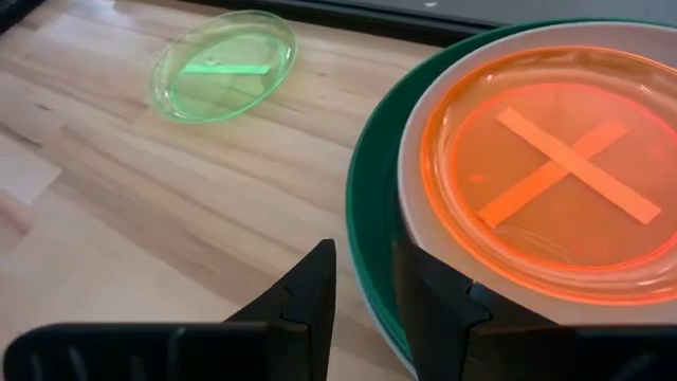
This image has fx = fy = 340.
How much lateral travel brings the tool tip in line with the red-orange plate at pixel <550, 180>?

right by 9.9 cm

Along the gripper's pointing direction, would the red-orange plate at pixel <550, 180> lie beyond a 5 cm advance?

yes

